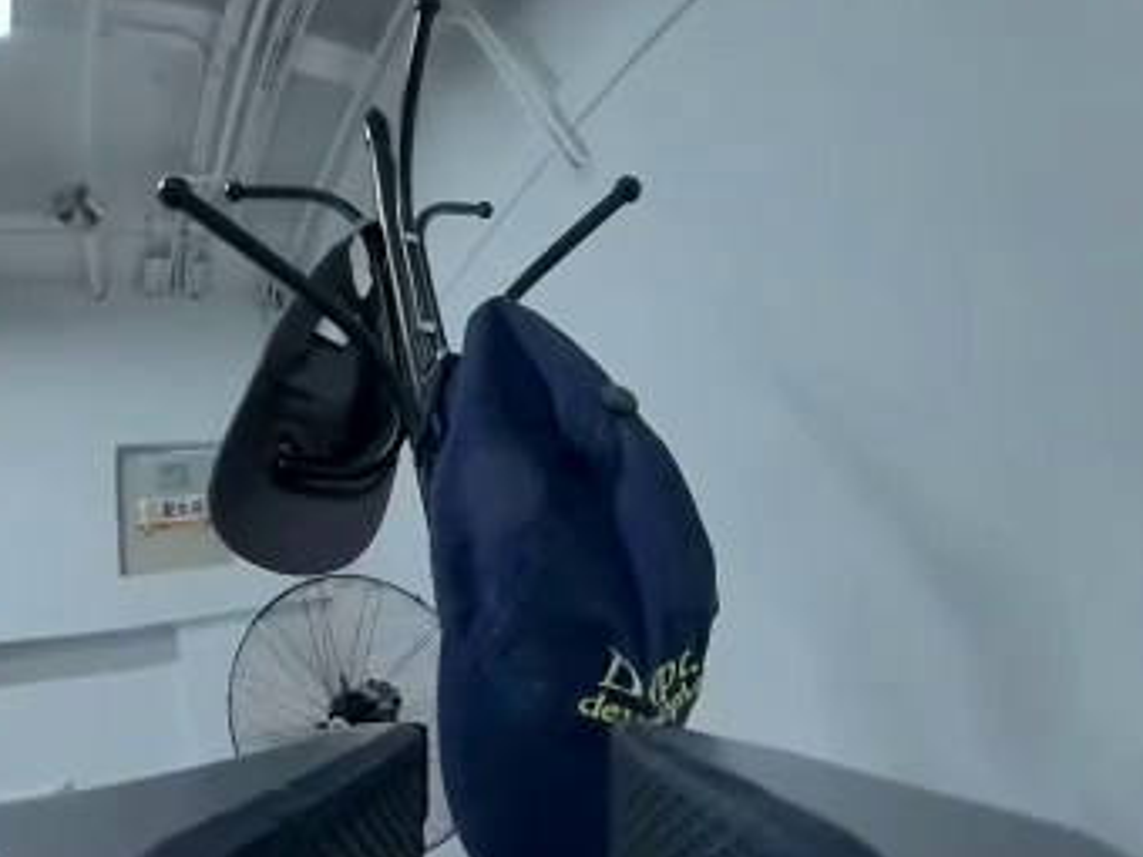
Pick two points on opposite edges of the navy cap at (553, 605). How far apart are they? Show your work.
Real span ~ 9.1 cm
Endpoints: (440, 612), (715, 597)
Span in pixels = sqrt((715 - 440)**2 + (612 - 597)**2) = 275 px
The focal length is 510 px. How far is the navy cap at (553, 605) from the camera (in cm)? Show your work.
Distance = focal length * real span / span in pixels = 510 * 9.1 / 275 = 16.9 cm
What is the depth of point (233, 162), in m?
1.828
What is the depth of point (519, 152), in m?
1.188
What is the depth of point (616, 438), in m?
0.167
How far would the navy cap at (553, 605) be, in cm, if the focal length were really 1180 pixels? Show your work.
Distance = focal length * real span / span in pixels = 1180 * 9.1 / 275 = 39.0 cm
